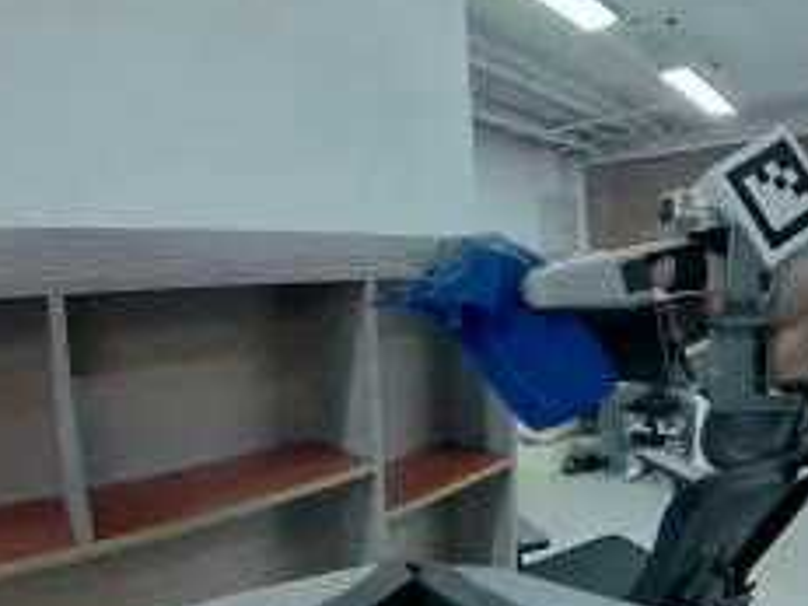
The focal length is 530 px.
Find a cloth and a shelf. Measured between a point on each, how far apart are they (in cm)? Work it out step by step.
Cloth: pixel (512, 327), depth ≈ 31.5 cm
Shelf: pixel (57, 415), depth ≈ 37.0 cm
Gap across the image ≈ 34.8 cm
Depth gap = 37.0 - 31.5 = 5.5 cm
Total distance = √(gap across the image² + depth gap²) = √(34.8² + 5.5²) = 35.2 cm
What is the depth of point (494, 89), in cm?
405.3
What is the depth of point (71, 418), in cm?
37.0
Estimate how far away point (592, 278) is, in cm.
29.7
